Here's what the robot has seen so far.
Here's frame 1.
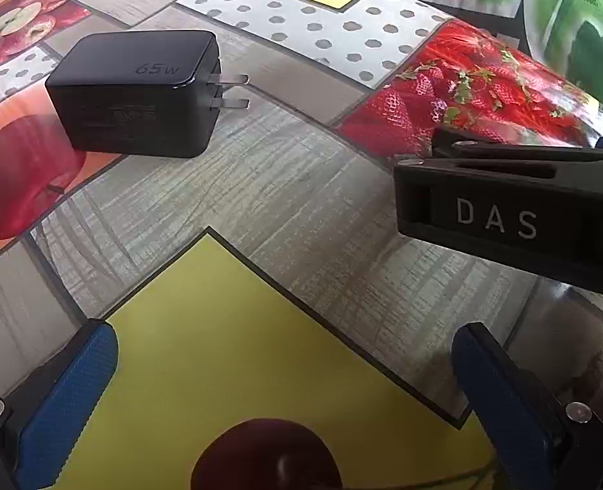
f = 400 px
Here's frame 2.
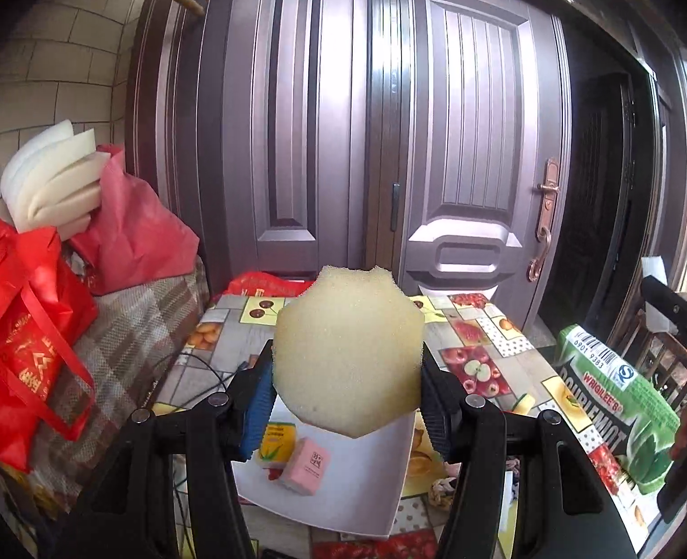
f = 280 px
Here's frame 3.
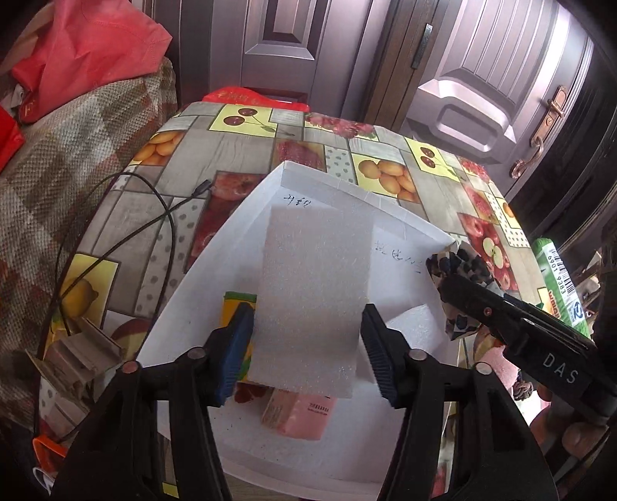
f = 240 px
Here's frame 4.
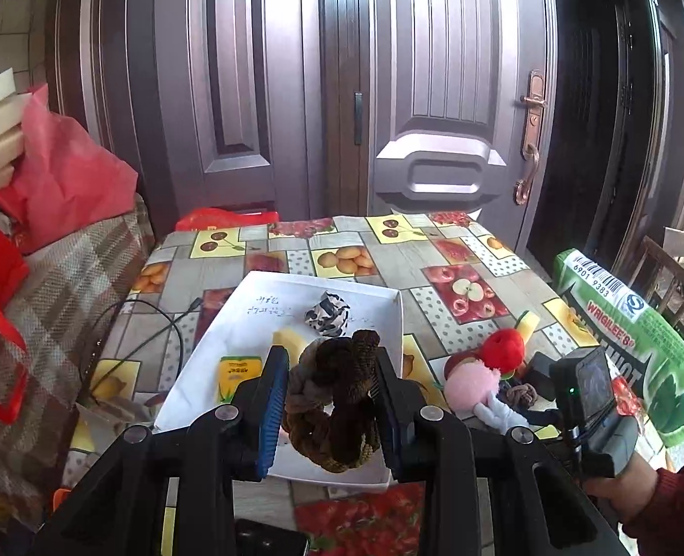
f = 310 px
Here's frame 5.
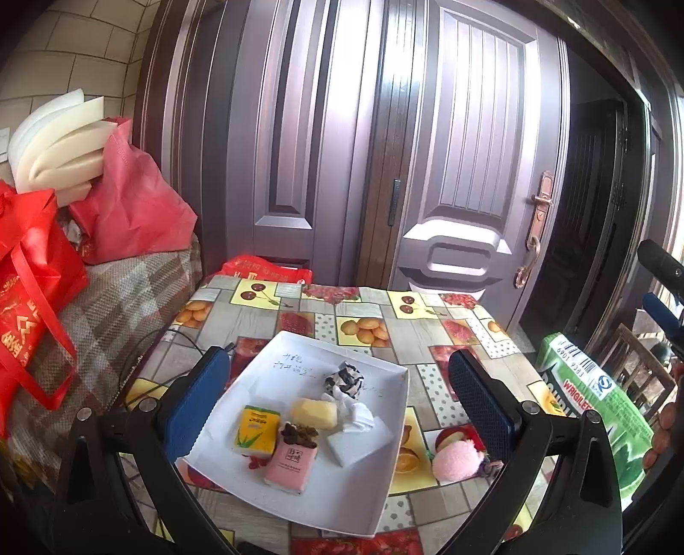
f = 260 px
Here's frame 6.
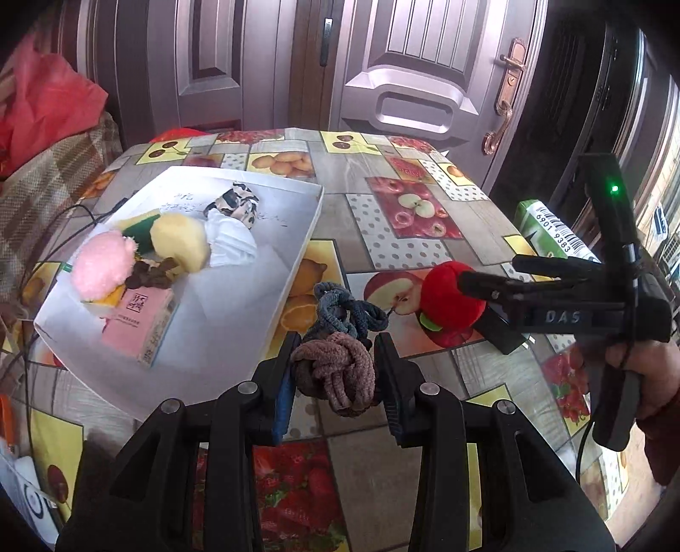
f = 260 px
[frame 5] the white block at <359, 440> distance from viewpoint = 0.313 metres.
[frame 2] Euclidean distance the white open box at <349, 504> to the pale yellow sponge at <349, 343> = 0.319 metres.
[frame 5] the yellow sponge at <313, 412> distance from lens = 0.315 metres.
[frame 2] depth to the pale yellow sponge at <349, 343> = 0.098 metres.
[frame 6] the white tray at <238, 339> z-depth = 0.203 metres.
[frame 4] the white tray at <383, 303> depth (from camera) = 0.476 metres.
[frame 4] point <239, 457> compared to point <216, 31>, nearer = Point <239, 457>.
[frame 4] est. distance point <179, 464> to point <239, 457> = 0.016 metres.
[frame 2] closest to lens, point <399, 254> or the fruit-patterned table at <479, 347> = The fruit-patterned table at <479, 347>.
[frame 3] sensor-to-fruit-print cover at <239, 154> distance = 0.328 metres.
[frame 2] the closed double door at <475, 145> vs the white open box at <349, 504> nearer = The white open box.
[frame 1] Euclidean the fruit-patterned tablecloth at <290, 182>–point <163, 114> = 0.053 metres.
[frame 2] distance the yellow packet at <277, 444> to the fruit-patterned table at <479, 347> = 0.488 metres.
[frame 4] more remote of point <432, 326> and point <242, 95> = Point <242, 95>.
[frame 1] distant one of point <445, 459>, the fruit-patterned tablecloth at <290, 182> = The fruit-patterned tablecloth at <290, 182>.
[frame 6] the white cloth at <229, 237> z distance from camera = 0.214 metres.
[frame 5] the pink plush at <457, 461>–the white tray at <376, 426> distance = 0.130 metres.
